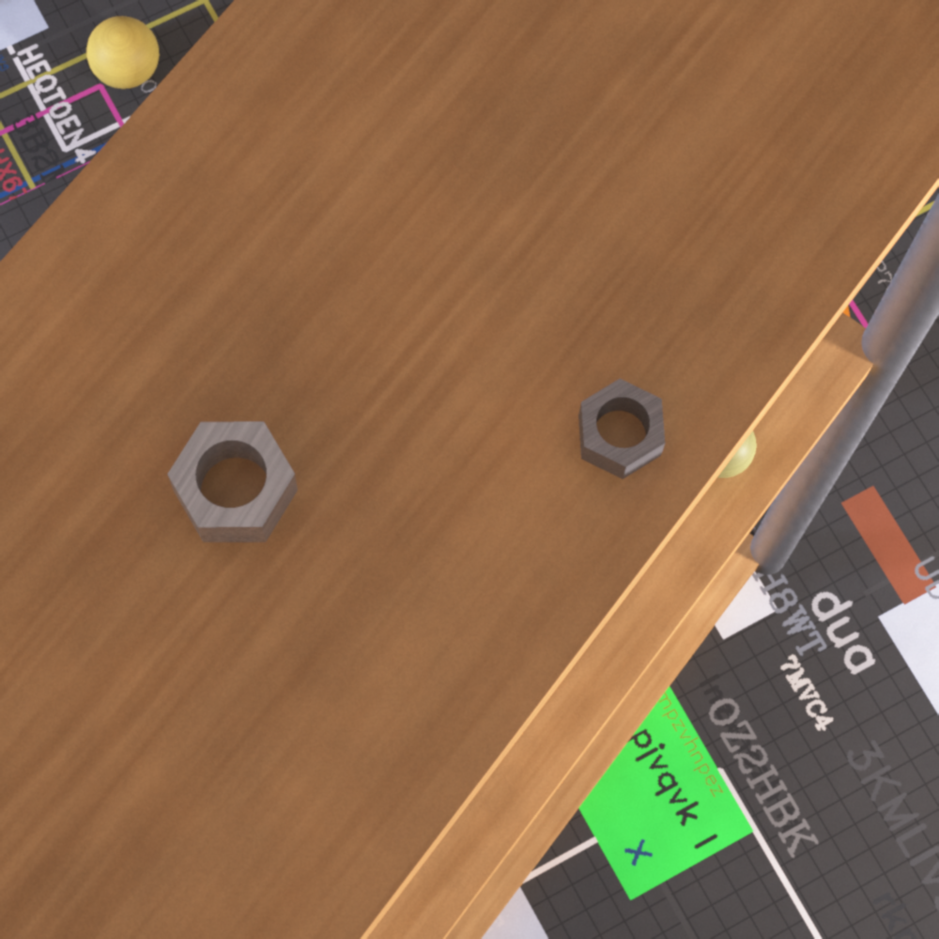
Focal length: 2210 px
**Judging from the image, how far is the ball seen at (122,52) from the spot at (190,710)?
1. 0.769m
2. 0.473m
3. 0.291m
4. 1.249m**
1. 0.769m

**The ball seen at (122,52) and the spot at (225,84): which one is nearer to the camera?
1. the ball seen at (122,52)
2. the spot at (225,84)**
2. the spot at (225,84)

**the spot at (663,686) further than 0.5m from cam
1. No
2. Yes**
2. Yes

